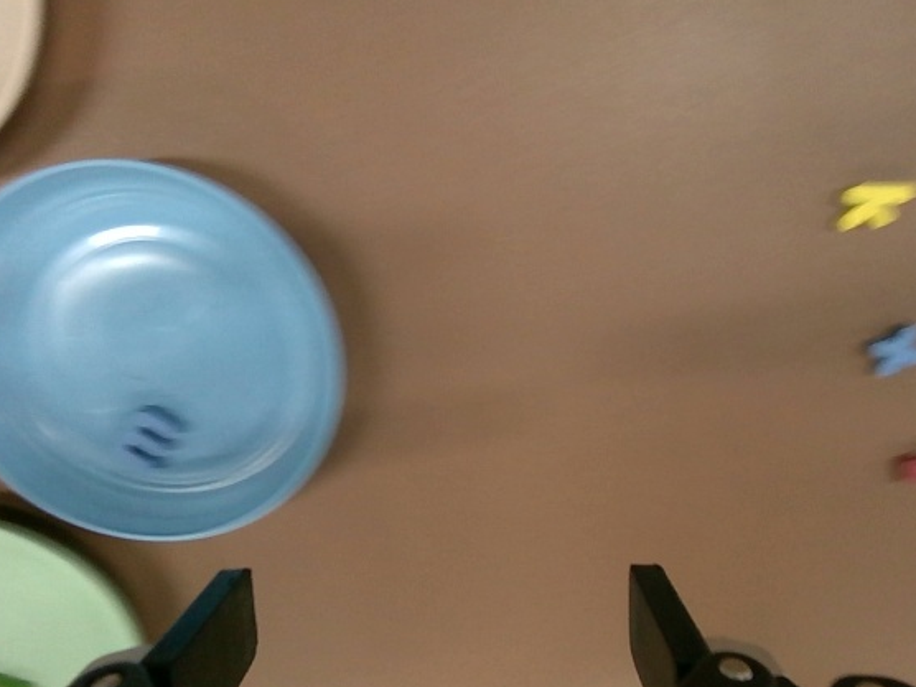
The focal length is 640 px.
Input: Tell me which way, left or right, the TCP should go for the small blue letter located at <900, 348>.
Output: right
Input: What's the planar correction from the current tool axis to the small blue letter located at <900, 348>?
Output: right: 24.4 centimetres and up: 3.6 centimetres
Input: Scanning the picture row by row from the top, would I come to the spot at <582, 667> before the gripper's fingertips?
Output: no
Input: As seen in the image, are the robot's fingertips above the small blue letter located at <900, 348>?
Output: no
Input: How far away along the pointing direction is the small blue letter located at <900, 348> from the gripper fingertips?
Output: 18.9 centimetres
